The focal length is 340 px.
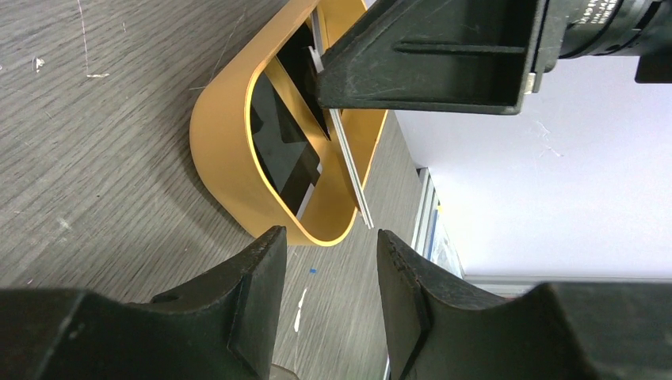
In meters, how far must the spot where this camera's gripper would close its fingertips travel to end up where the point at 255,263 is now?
0.06

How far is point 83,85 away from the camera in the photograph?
0.407 feet

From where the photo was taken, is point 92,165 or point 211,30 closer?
point 92,165

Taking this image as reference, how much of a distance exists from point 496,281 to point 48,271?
685mm

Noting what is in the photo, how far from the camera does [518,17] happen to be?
0.427 ft

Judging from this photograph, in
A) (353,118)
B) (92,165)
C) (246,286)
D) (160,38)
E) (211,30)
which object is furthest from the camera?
(353,118)

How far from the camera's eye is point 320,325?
23.9 cm

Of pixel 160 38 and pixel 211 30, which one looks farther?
pixel 211 30

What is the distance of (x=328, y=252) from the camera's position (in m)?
0.26

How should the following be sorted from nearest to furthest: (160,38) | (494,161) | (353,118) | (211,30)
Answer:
(160,38)
(211,30)
(353,118)
(494,161)

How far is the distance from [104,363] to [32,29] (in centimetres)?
12.9

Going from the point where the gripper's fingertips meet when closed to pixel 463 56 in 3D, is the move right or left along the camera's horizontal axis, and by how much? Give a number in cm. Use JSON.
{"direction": "right", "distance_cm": 5.3}

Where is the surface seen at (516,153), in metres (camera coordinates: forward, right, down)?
(0.453, 0.240, -0.052)

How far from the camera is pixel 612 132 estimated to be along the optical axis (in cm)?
39.4

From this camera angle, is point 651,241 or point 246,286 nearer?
point 246,286

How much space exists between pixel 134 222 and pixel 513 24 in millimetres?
168

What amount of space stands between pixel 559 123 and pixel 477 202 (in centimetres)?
17.1

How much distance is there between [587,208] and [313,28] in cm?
47.7

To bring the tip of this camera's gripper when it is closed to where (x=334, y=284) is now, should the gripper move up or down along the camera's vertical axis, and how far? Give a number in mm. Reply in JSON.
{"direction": "down", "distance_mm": 52}

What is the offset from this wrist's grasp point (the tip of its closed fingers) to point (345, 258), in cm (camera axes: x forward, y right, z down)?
(13.0, 1.1, 3.6)

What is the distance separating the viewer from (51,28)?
11.7 centimetres

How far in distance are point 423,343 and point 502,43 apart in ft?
0.40

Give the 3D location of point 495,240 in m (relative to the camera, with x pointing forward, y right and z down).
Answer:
(0.586, 0.275, 0.083)

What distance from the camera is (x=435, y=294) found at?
0.238 feet

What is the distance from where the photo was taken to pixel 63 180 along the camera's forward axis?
0.12 m

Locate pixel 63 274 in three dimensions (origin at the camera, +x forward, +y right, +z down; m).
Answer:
(0.113, -0.091, 0.027)

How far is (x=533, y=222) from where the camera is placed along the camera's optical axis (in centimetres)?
53.3
